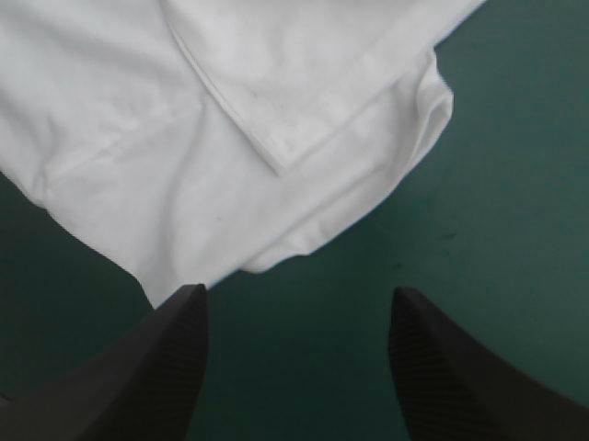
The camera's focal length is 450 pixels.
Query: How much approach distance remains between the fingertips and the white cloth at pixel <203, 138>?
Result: 15.7 cm
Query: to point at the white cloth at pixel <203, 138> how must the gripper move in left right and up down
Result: 5.4 cm to the left, then 1.3 cm up
